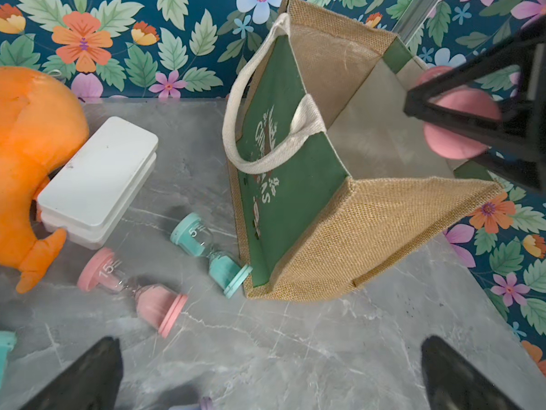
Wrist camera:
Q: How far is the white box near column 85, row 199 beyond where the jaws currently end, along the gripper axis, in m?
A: Something like 0.213 m.
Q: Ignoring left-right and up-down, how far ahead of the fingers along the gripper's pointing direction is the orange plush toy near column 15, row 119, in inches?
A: I'd say 9.2 in.
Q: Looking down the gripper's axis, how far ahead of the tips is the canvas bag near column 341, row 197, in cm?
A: 13.9 cm from the fingertips.
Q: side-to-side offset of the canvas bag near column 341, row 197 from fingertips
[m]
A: From here, 0.049 m to the right.
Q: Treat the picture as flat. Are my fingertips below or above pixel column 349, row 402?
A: In the picture, the fingertips are above pixel column 349, row 402.
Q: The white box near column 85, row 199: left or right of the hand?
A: It's left for the white box near column 85, row 199.
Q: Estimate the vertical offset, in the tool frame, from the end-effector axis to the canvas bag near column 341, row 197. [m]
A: Move the gripper 0.030 m down.
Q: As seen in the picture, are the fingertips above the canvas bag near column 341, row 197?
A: No.
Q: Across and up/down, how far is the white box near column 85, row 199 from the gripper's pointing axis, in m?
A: Move the gripper 0.198 m to the left and 0.076 m down.
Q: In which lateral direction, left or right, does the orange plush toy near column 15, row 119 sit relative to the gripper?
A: Left, I think.
